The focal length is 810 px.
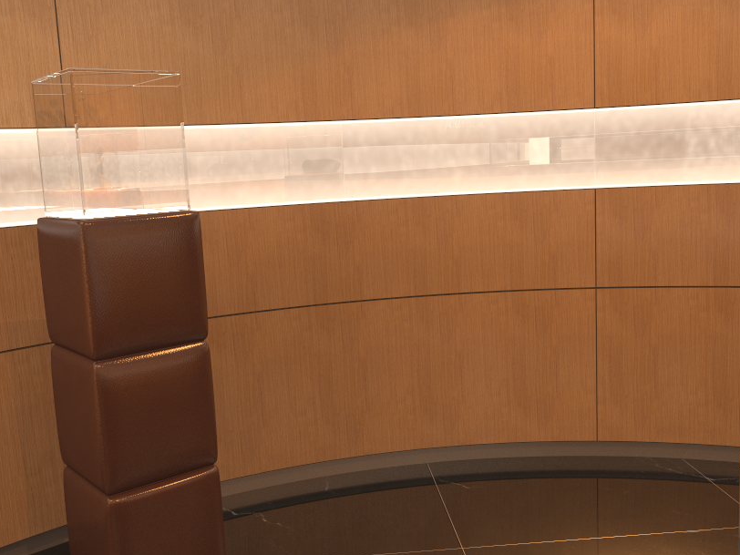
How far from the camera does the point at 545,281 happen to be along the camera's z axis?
4.25m

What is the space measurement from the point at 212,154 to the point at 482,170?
137 centimetres

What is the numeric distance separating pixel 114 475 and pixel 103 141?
3.80 feet

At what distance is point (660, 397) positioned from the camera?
4.26m

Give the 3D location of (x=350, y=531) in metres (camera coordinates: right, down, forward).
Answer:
(-0.09, 1.14, 3.64)

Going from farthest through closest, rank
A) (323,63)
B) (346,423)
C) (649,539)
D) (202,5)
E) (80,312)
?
(346,423), (323,63), (202,5), (649,539), (80,312)

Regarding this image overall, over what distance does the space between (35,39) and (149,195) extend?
1045 mm

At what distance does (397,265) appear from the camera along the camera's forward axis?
4.19 m

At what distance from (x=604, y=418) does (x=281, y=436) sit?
1.71 m

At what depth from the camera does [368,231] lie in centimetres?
413

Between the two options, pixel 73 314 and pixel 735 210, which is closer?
pixel 73 314

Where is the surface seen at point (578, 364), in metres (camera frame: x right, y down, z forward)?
(1.10, 0.46, 4.30)

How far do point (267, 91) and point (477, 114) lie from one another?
1.07 metres

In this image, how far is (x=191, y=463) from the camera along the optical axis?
301 cm

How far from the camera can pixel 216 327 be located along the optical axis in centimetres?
391

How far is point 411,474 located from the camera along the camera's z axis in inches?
168

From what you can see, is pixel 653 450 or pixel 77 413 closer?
pixel 77 413

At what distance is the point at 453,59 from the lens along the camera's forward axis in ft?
13.4

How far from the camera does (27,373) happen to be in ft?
11.2

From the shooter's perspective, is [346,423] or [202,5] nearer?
[202,5]

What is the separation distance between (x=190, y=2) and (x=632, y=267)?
254 cm

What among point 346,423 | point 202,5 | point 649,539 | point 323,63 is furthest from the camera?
point 346,423

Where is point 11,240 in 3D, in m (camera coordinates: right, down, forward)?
(-1.49, -0.16, 3.33)
